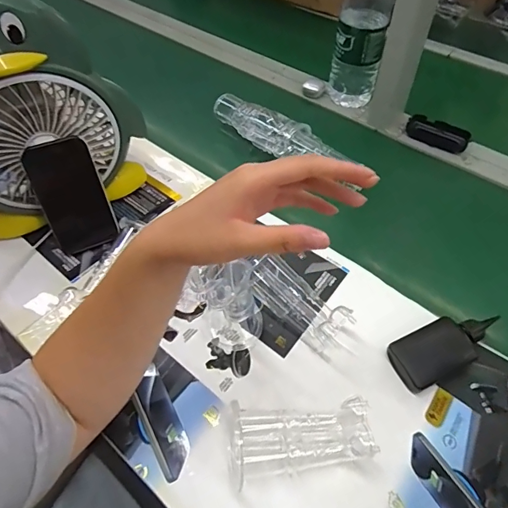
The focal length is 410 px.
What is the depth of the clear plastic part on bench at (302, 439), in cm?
39.2
